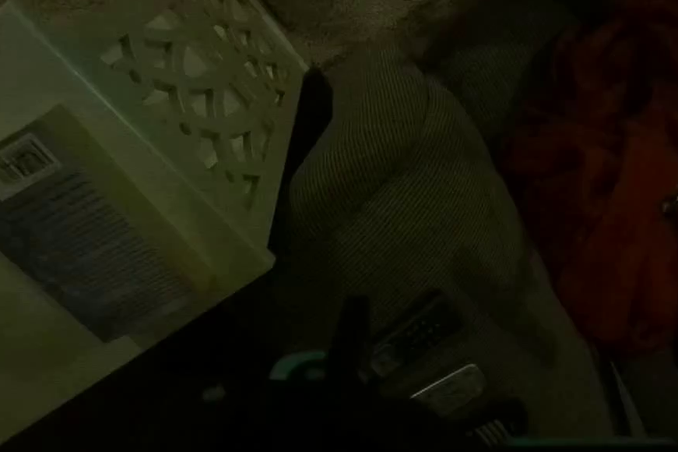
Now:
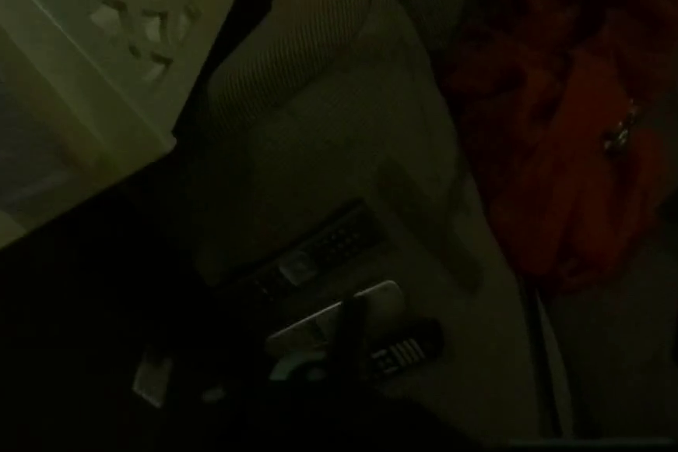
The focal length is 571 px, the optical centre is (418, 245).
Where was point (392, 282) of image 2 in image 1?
[473, 365]
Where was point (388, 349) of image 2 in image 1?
[472, 431]
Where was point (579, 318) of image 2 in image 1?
[655, 380]
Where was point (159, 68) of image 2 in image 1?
[248, 187]
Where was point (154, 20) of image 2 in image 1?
[238, 140]
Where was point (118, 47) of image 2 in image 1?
[218, 176]
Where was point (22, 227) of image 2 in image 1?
[141, 349]
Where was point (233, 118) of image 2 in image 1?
[316, 225]
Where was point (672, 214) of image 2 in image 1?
out of view
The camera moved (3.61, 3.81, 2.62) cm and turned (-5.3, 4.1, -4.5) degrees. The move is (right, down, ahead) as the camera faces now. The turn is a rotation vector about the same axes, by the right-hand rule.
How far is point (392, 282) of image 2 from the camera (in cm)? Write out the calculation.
In image 1: (473, 365)
Lens distortion: small
Without the rotation = (473, 365) rotated by (5.3, -4.1, 4.5) degrees = (424, 313)
Shift in x = 424 - 392 = 32 px
Pixels from centre = 424 - 418 = 6 px
Depth = (focal length × move right - pixels from centre × move ahead) / shift = (571 × 3.61 - 6 × 2.62) / 32 = (2061.31 - 15.72) / 32 = 2045.59 / 32 = 63.9 cm
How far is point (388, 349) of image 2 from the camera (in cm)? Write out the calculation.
In image 1: (472, 431)
Lens distortion: small
Without the rotation = (472, 431) rotated by (5.3, -4.1, 4.5) degrees = (418, 376)
Shift in x = 418 - 388 = 30 px
Pixels from centre = 418 - 418 = 0 px
Depth = (focal length × move right - pixels from centre × move ahead) / shift = (571 × 3.61 - 0 × 2.62) / 30 = (2061.31 - 0) / 30 = 2061.31 / 30 = 68.7 cm
